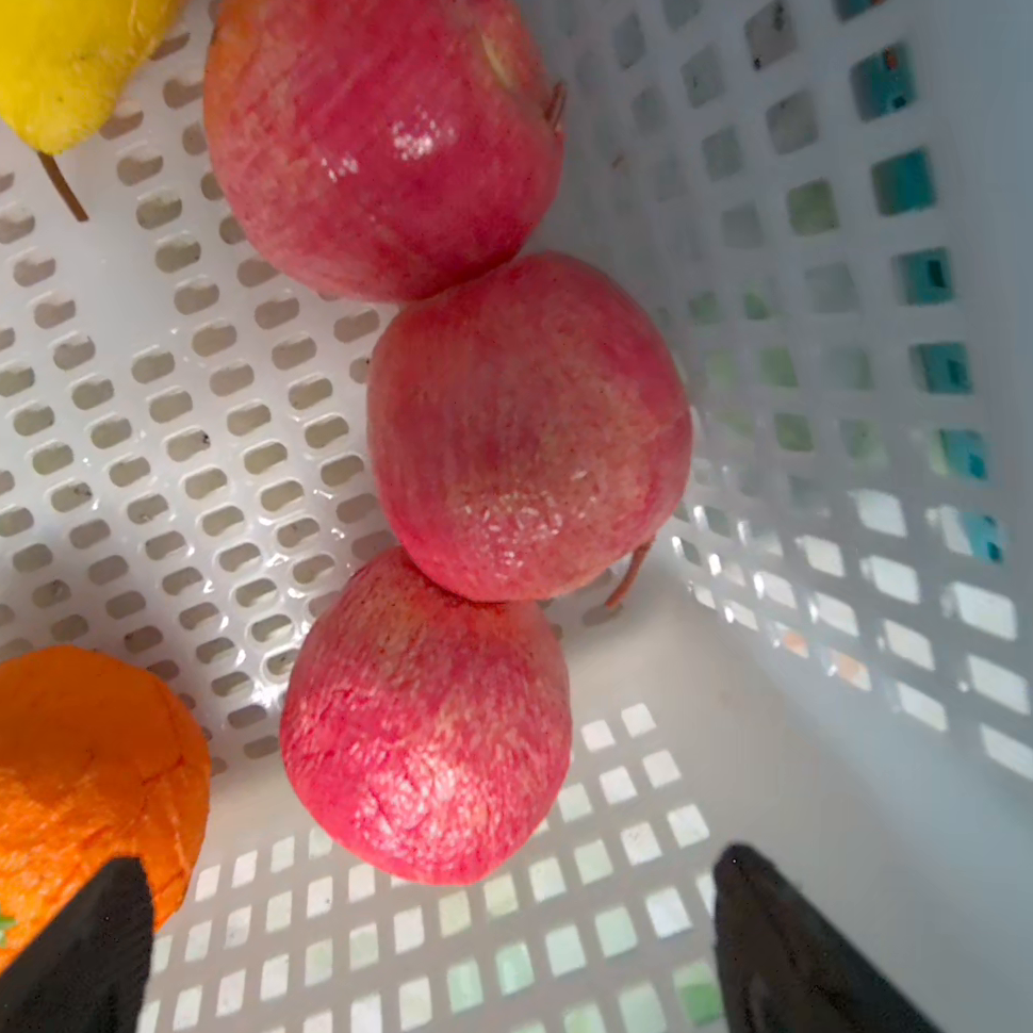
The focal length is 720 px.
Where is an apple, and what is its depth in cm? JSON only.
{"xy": [378, 86], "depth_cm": 10.2}
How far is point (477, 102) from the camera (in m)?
0.107
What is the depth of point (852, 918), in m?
0.123
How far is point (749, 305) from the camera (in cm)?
11.3
